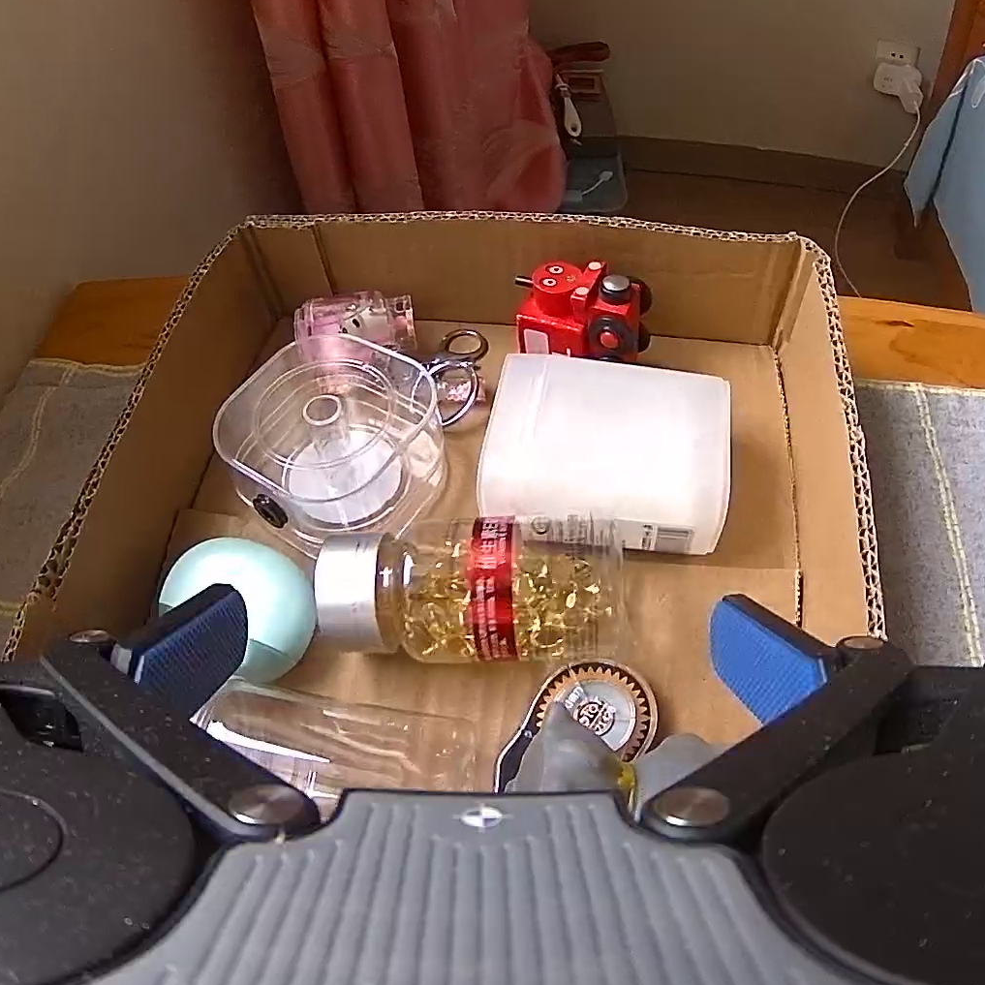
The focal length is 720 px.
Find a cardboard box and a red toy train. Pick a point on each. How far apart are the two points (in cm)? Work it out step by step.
Cardboard box: at (835, 385), depth ≈ 22.3 cm
Red toy train: at (583, 323), depth ≈ 27.2 cm
Offset in the image plane ≈ 8.5 cm
Depth offset = 27.2 − 22.3 = 4.9 cm
Distance = √(offset in the image plane² + depth offset²) = √(8.5² + 4.9²) = 9.8 cm
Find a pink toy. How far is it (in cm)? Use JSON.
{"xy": [355, 327], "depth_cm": 29.3}
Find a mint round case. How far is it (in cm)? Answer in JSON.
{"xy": [278, 597], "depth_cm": 23.0}
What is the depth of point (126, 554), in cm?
23.8
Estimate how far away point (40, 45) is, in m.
0.328
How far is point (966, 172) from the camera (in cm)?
85.6
